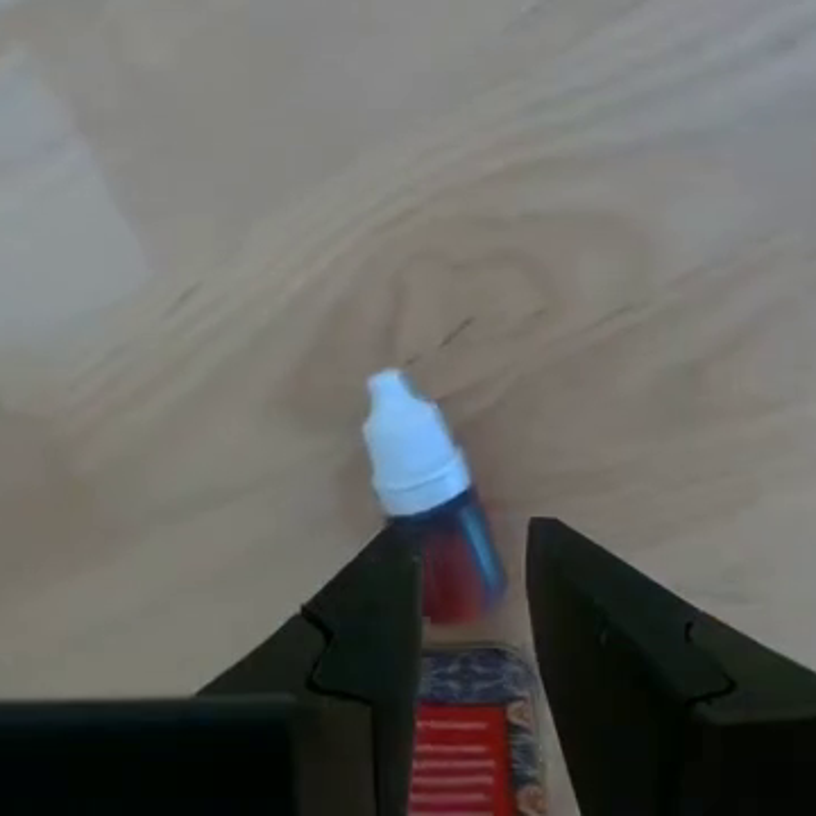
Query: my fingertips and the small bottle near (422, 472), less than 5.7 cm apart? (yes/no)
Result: Yes
